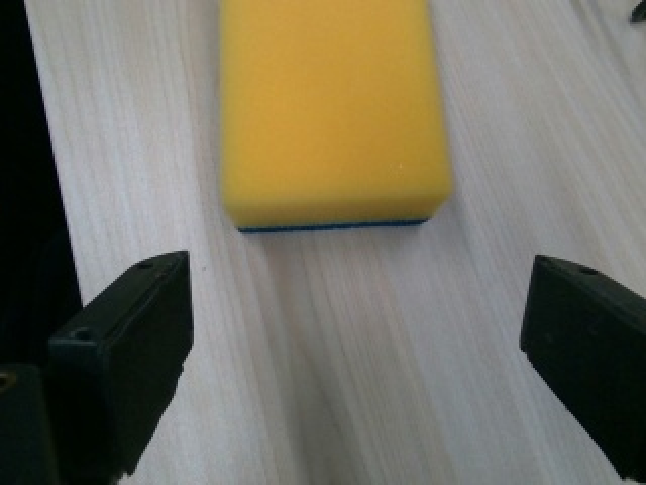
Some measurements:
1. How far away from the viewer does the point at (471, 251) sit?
About 0.163m
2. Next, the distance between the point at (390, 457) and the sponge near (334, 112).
About 0.114m
